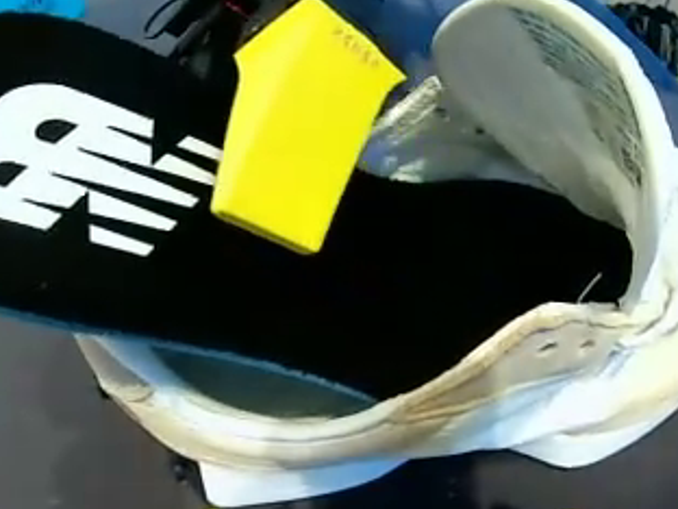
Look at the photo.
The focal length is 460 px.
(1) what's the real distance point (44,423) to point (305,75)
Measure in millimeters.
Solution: The distance is about 231 millimeters.
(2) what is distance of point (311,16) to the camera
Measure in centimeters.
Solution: The camera is 7.6 centimeters from point (311,16).
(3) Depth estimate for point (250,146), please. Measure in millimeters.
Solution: Roughly 74 millimeters.
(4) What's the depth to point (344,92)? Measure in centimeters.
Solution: That's 8.1 centimeters.
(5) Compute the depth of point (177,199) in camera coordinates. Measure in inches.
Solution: The camera is 3.1 inches from point (177,199).
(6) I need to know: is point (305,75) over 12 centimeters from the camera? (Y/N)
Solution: N
